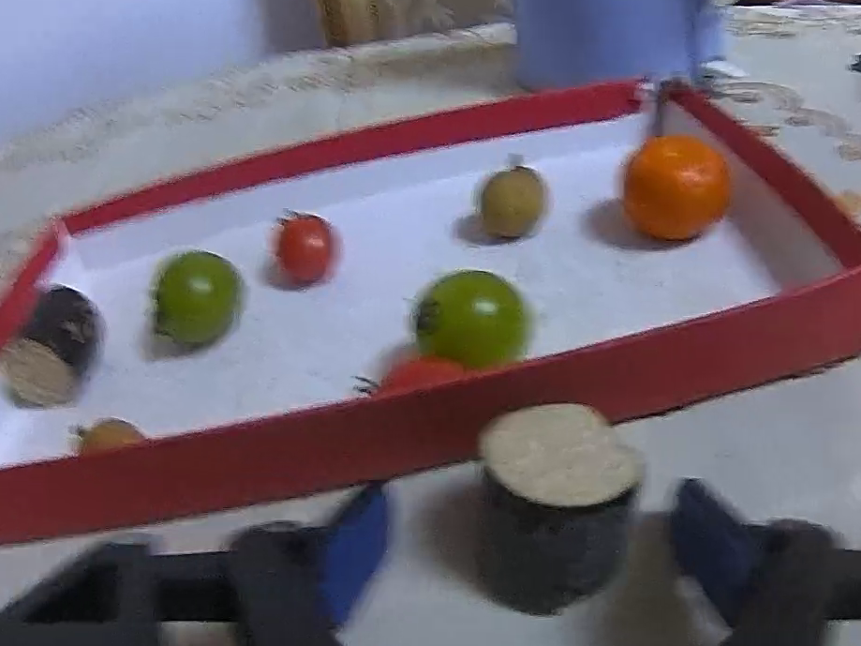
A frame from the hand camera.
The orange has a width of 42 millimeters.
Comparing the orange and the green tomato seen at (x=471, y=321), the smaller distance from the camera belongs to the green tomato.
